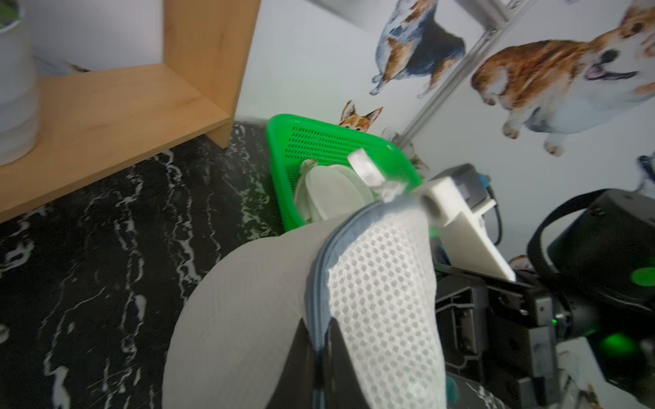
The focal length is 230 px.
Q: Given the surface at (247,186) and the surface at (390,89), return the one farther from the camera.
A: the surface at (390,89)
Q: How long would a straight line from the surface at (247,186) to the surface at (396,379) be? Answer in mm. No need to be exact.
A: approx. 381 millimeters
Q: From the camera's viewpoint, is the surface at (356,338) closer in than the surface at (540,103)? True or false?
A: true
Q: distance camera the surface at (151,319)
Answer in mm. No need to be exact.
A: approx. 255 millimeters
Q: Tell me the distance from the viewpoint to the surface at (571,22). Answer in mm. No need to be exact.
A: approx. 526 millimeters
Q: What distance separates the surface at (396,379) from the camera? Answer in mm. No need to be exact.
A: approx. 85 millimeters
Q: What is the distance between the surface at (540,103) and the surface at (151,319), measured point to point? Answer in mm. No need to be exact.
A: approx. 885 millimeters
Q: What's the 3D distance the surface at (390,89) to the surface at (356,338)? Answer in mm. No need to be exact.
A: approx. 709 millimeters
